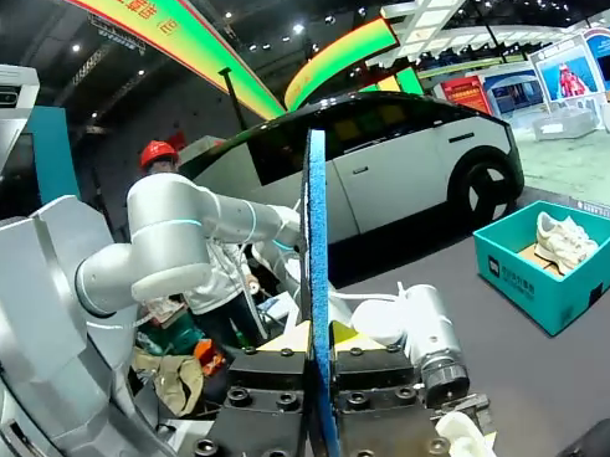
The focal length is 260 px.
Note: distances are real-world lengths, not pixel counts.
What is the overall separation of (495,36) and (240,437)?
904.3 cm

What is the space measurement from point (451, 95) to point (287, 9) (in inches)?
178.54

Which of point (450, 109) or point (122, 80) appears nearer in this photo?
point (450, 109)

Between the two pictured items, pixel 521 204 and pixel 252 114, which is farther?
pixel 252 114

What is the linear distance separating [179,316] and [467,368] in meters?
2.533

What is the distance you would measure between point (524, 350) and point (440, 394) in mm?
245

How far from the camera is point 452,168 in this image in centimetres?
242.0

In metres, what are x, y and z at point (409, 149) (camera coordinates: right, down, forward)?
(1.050, -0.805, 2.441)

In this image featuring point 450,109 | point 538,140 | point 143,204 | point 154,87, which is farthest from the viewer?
point 154,87

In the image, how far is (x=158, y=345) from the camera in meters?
1.979

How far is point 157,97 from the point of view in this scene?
5480 mm

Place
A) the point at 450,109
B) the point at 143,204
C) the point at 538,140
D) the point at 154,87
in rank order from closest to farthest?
the point at 143,204, the point at 450,109, the point at 538,140, the point at 154,87

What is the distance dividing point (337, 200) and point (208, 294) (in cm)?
167.1

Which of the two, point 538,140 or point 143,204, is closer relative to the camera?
point 143,204

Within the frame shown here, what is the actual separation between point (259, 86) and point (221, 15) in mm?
2060

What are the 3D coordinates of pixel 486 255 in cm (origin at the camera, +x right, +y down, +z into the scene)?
(48.6, 7.3, 58.5)

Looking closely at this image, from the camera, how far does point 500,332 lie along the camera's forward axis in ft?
1.399

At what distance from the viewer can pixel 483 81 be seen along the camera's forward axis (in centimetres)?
500.3

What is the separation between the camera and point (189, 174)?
2910 millimetres

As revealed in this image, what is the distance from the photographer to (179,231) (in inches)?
14.25

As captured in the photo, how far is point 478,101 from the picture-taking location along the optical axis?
5.231 metres

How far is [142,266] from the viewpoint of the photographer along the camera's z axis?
0.338 m

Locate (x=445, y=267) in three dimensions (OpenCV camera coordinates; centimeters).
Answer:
(48.1, 13.6, 80.8)
